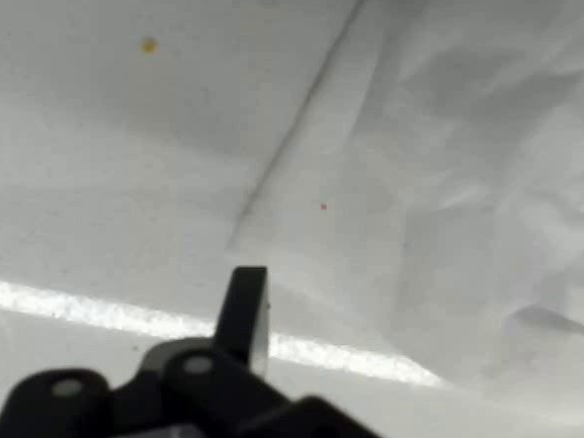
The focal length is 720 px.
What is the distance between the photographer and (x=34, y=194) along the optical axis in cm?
17.4

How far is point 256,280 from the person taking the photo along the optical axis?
0.486ft

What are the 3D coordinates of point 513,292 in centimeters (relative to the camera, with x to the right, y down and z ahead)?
(6.1, 2.0, 19.6)

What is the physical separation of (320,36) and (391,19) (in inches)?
0.66

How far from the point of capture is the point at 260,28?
0.165 metres

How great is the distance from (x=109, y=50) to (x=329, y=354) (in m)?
0.096

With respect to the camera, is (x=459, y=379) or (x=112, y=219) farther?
(x=459, y=379)

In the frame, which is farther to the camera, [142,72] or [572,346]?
[572,346]

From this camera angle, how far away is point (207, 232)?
0.596 feet

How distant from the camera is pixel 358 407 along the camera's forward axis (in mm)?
205

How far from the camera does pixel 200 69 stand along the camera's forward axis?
0.167 meters

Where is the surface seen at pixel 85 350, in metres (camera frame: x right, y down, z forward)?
(-0.053, 0.034, 0.190)

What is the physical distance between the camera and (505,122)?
0.584 ft

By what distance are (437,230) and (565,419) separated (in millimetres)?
76

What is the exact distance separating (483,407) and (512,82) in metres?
0.095

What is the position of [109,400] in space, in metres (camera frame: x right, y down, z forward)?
(-0.028, 0.028, 0.111)

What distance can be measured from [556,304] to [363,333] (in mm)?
55

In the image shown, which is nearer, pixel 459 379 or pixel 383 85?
pixel 383 85

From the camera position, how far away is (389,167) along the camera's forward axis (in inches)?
7.07

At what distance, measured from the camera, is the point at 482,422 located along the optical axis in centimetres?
21.1

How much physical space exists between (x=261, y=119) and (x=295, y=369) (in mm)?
70
